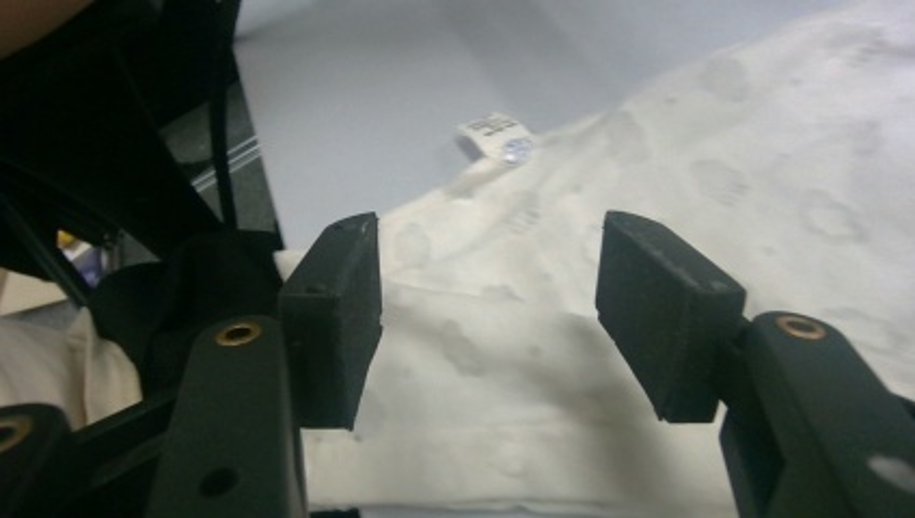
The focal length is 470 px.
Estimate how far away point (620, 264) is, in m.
0.099
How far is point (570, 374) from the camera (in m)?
0.142
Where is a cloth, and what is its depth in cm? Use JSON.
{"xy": [754, 152], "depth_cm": 15.4}
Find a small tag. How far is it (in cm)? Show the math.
Pixel: (499, 134)
Edge pixels: (483, 153), (515, 121)
Apparent span = sqrt((515 - 483)^2 + (153 - 121)^2) = 45 px
Real span: about 1.9 cm
Depth = focal length * real span / apparent span = 470 * 1.9 / 45 = 19.8 cm
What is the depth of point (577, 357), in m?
0.143
